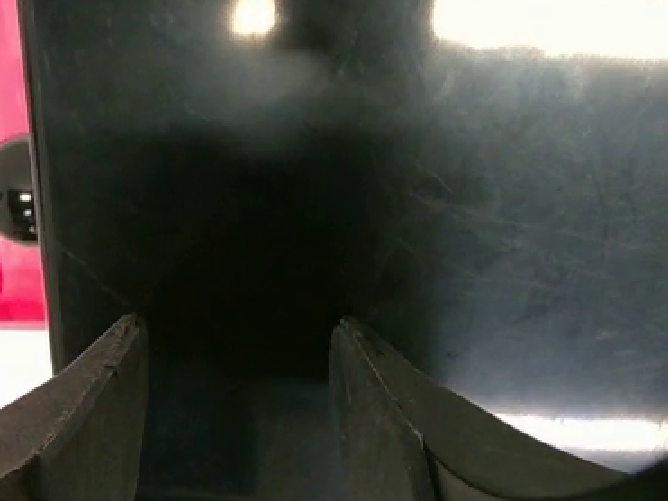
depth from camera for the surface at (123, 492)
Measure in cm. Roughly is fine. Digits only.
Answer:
11
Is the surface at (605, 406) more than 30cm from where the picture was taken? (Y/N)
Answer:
N
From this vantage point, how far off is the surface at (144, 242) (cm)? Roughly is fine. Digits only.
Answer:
15
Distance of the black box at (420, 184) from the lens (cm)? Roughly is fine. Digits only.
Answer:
14
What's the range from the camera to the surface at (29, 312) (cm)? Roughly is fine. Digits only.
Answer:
32
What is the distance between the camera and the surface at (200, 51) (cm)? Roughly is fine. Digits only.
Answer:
13
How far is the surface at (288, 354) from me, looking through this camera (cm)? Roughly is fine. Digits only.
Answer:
15
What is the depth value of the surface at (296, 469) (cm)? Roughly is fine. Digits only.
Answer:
16
